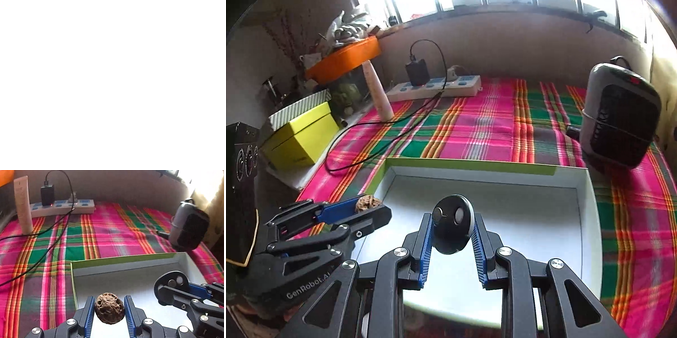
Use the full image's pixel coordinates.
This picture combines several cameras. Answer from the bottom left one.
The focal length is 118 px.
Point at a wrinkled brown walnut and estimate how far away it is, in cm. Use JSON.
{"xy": [109, 311], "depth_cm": 10.2}
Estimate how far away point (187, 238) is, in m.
0.26
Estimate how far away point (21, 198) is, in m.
0.17
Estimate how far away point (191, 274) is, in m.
0.21
